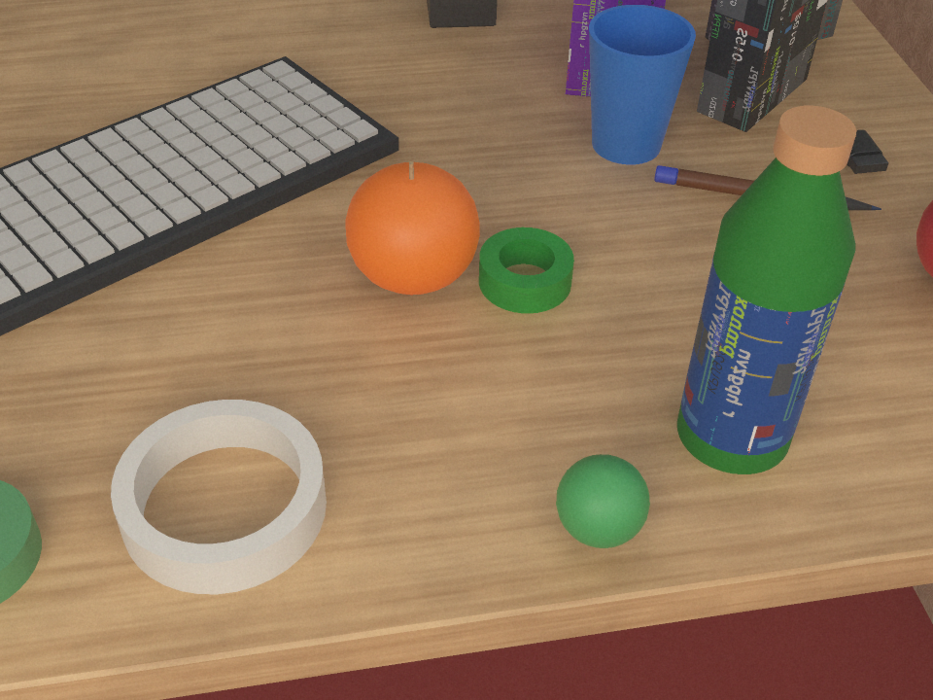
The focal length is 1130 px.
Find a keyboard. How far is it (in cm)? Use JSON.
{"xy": [170, 182], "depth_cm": 70.0}
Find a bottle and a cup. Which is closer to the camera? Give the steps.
Bottle: pixel (771, 298), depth ≈ 48.1 cm
Cup: pixel (634, 80), depth ≈ 69.2 cm
Comparison: 48.1 < 69.2
Closer: bottle
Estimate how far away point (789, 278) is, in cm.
47.1
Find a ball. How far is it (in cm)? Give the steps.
Location: (603, 501)
Edge pixels: (569, 467), (636, 534)
Size in pixels = √((636 − 569)² + (534 − 467)²) = 95 px
Actual size ≈ 4.2 cm
Depth = focal length × actual size / size in pixels = 1130 × 4.2 / 95 = 50.0 cm
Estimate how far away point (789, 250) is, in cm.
46.7
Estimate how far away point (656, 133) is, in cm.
73.0
